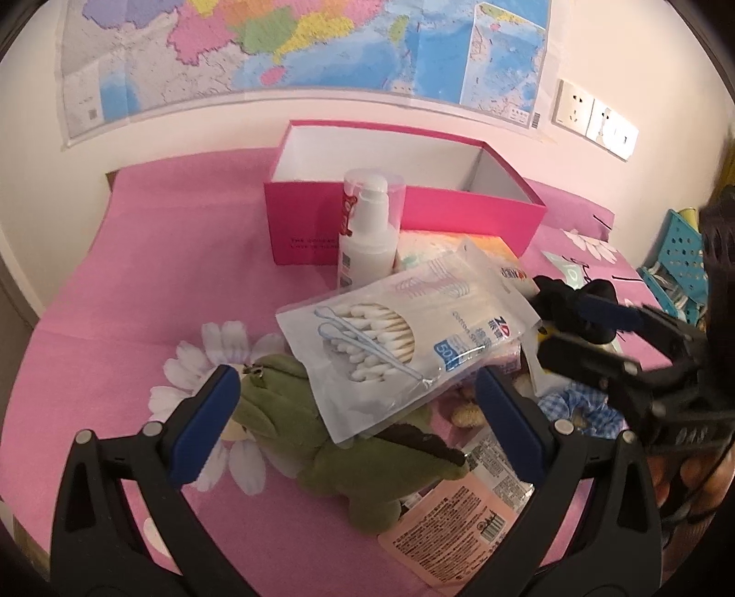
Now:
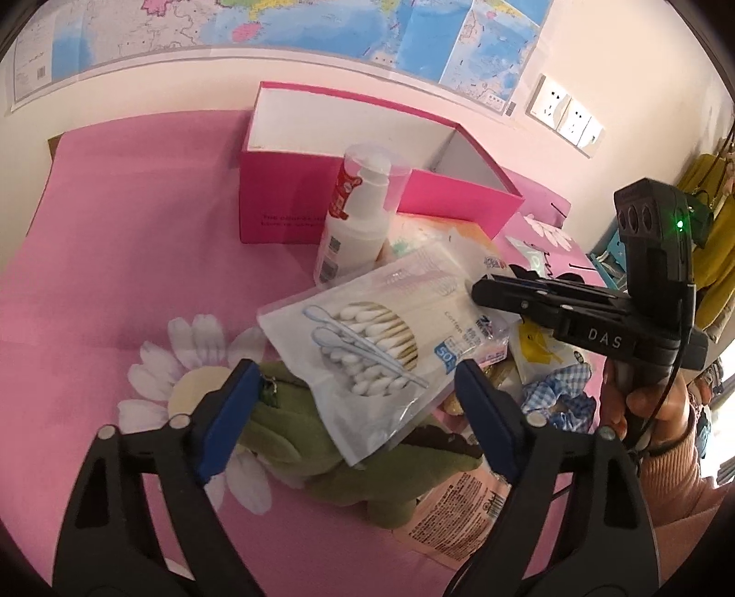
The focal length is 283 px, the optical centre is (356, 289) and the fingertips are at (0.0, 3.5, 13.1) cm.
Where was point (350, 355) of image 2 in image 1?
[350, 346]
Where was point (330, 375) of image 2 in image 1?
[329, 362]
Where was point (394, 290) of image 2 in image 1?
[401, 294]
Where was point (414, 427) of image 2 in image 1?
[395, 420]
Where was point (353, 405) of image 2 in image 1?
[345, 389]
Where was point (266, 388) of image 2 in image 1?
[253, 373]
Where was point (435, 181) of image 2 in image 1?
[447, 196]
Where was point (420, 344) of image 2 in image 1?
[418, 340]
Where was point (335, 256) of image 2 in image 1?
[348, 271]
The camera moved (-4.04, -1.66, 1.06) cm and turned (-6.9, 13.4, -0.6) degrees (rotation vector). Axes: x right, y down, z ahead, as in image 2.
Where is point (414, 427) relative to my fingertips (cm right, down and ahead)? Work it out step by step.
Same point in image 1: (395, 420)
Lens distortion: large, but it has little effect on this depth
Corrected for the turn = (395, 420) rotated by (6.9, -13.4, 0.6) degrees = (327, 380)
Shift in x = 327 - 414 = -87 px
Pixels from centre = 327 - 356 = -29 px
Depth = (focal length · move right - pixels from centre · move ahead) / shift = (283 · (-4.04) - (-29) · 1.06) / (-87) = (-1143.32 - (-30.74)) / (-87) = -1112.58 / (-87) = 12.8 cm
Right of the camera ≈ 2.9 cm
Down from the camera ≈ 7.0 cm
Offset = (right, down, depth) - fingertips = (2.9, 7.0, 12.8) - (0.0, 3.5, 13.1) = (2.9, 3.5, -0.3) cm
If I closed now, would that point be between the fingertips? no
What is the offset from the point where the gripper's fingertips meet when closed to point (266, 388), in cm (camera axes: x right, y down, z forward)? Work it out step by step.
Same point in image 1: (253, 373)
Lens distortion: small
Corrected for the turn = (253, 373) rotated by (6.9, -13.4, 0.6) degrees = (173, 343)
Shift in x = 173 - 266 = -93 px
Pixels from centre = 173 - 356 = -183 px
Depth = (focal length · move right - pixels from centre · move ahead) / shift = (283 · (-4.04) - (-183) · 1.06) / (-93) = (-1143.32 - (-193.98)) / (-93) = -949.34 / (-93) = 10.2 cm
Right of the camera ≈ -3.5 cm
Down from the camera ≈ 3.9 cm
Offset = (right, down, depth) - fingertips = (-3.5, 3.9, 10.2) - (0.0, 3.5, 13.1) = (-3.5, 0.4, -2.9) cm
If I closed now, would that point be between the fingertips? maybe
